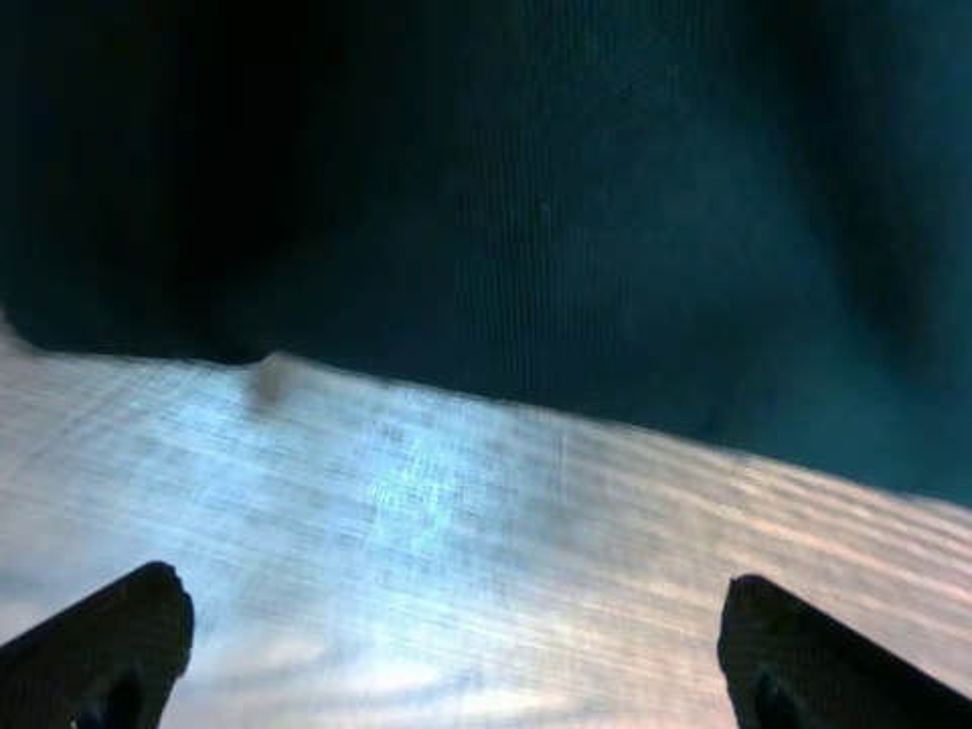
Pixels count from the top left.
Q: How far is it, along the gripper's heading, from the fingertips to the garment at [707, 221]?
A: Something like 1.4 inches.
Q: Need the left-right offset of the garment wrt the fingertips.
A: Maybe 1.6 inches right.
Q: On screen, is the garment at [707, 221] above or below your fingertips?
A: The garment at [707, 221] appears above the fingertips in the shot.
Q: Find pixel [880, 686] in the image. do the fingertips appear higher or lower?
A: The fingertips are higher in the image.
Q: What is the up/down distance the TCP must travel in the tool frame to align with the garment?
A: A correction of 1.8 inches up.
